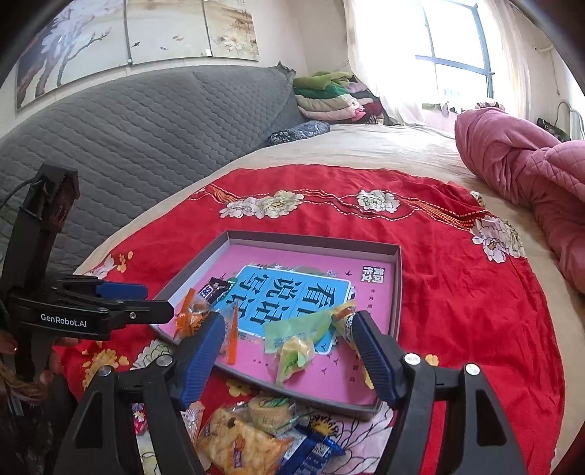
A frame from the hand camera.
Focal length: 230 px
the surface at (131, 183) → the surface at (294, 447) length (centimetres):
84.5
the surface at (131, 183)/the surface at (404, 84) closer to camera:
surface at (131, 183)
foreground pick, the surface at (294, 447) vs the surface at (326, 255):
surface at (294, 447)
